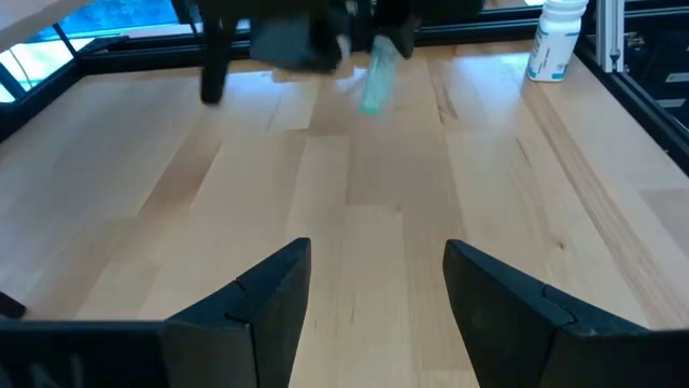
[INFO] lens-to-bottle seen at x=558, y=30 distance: 36.1 centimeters
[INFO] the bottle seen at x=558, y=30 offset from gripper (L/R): 20.9 centimeters right
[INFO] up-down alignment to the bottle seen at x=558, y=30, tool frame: 9.6 centimeters up
